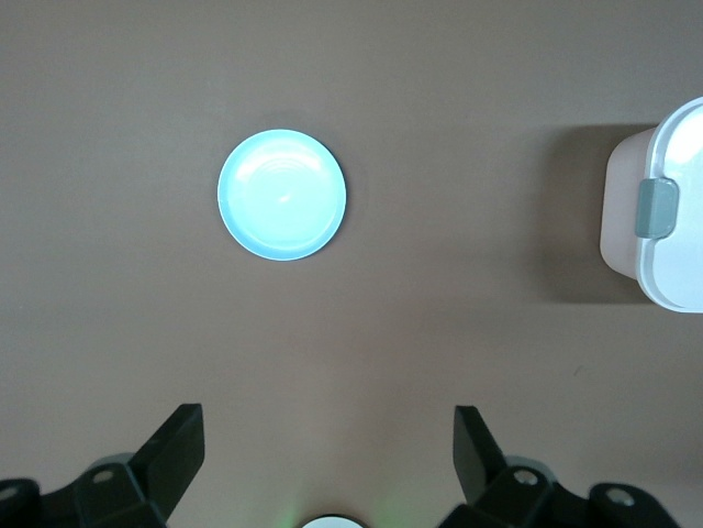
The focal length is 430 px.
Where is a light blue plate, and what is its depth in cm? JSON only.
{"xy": [281, 191], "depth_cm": 62.1}
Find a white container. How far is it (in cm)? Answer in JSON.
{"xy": [653, 200], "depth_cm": 46.1}
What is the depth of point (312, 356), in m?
0.667
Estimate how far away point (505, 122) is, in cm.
59.9
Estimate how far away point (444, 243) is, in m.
0.631
